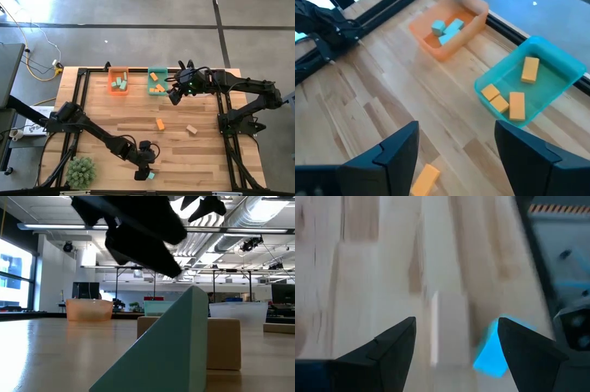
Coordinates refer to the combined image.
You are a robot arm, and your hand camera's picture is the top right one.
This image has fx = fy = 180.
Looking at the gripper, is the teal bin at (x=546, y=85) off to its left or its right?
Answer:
right
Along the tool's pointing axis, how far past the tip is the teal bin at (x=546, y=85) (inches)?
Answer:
11.4
